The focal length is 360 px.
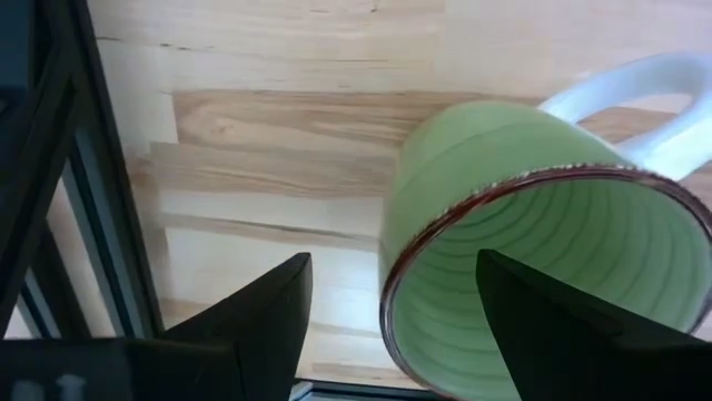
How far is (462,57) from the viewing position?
16.2cm

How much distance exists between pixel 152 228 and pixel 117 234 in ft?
0.066

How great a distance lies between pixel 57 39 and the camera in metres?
0.149

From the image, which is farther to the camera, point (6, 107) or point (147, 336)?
point (147, 336)

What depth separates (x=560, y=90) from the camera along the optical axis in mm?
166

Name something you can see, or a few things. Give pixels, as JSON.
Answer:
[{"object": "light green mug", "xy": [523, 223]}]

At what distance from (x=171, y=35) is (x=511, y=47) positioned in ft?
0.498

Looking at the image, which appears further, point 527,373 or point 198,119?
point 198,119

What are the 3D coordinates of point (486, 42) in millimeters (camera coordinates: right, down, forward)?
(56, -71, 158)

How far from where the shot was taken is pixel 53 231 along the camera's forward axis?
0.716 feet

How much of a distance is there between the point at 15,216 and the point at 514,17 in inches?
8.46

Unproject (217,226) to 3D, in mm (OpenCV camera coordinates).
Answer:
(-85, 13, 215)

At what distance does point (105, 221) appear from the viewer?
197mm

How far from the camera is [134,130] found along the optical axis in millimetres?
185

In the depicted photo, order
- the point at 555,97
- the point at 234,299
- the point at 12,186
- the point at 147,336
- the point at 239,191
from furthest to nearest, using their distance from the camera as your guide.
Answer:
1. the point at 147,336
2. the point at 239,191
3. the point at 555,97
4. the point at 12,186
5. the point at 234,299

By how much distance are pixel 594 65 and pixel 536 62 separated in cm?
2.6

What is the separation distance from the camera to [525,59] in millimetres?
161

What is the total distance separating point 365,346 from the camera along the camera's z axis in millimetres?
267
